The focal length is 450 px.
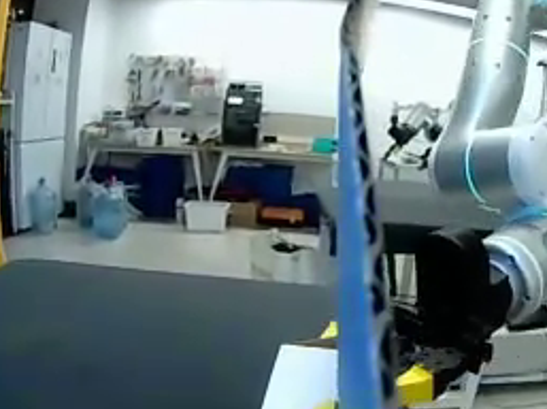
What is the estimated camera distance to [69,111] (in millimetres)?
4497

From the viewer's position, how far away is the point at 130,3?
4.884 metres

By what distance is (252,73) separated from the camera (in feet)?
15.859

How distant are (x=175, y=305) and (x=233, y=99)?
4.114 m

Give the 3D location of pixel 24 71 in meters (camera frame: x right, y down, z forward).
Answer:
(-2.360, -1.256, 3.616)

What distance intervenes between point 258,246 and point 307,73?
9.027ft

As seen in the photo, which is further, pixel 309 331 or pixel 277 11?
pixel 277 11

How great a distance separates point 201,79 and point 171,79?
0.354m

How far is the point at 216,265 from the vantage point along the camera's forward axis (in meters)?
3.280

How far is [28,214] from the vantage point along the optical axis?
3890 millimetres

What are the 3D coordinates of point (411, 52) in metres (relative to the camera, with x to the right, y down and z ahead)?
(1.445, -1.685, 4.534)

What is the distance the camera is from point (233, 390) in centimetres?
42.0

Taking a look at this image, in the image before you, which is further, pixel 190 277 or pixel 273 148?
pixel 273 148

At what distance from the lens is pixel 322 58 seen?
186.66 inches

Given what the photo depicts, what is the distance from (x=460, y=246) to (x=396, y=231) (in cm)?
98.5

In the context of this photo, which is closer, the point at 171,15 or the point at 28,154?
the point at 28,154

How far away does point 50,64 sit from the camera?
400.6cm
